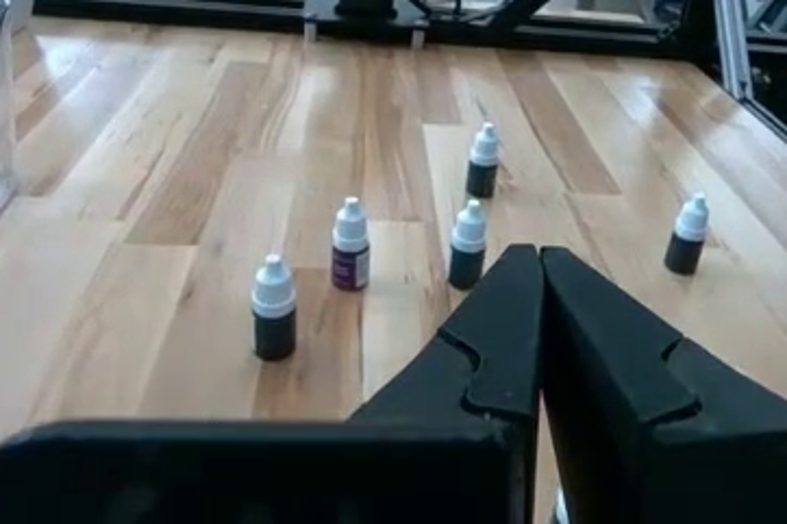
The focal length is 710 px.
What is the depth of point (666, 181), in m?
0.516
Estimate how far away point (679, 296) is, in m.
0.391
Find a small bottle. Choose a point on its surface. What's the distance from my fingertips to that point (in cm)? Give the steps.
Where the fingertips would meet: at (549, 285), depth ≈ 11.0 cm
Small bottle: at (351, 227), depth ≈ 35.1 cm
Ahead = object depth - fingertip depth = 35.1 - 11.0 = 24.1 cm
Right of the fingertips ≈ -7.6 cm
Down from the fingertips ≈ 1.3 cm
Total distance = √(ahead² + right² + down²) = √(24.1² + (-7.6)² + 1.3²) = 25.3 cm
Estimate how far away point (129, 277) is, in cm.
35.0
